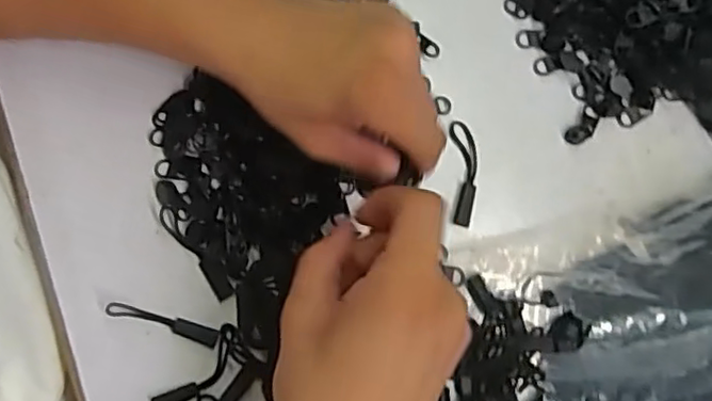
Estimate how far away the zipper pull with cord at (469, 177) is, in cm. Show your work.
Endpoints: (461, 121), (466, 228)
Physical size: about 5.9 cm
Apparent size = sqrt((466 - 461)^2 + (228 - 121)^2) = 107 px
Focal length: about 650 px
Distance = focal length * physical size / apparent size = 650 * 5.9 / 107 = 35.8 cm
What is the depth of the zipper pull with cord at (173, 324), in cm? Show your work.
Endpoints: (107, 304), (218, 340)
Physical size: about 6.2 cm
Apparent size = sqrt((218 - 107)^2 + (340 - 304)^2) = 117 px
Distance = focal length * physical size / apparent size = 650 * 6.2 / 117 = 34.4 cm
